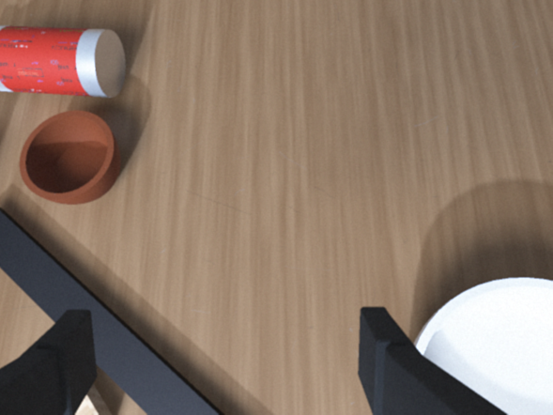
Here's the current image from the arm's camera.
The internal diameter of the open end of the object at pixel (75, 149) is 6 cm.
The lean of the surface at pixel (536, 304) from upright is 15°.
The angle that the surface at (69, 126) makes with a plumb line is 10°.
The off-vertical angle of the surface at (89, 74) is 36°.
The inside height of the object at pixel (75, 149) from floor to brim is 3 cm.
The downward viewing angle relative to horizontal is 71°.
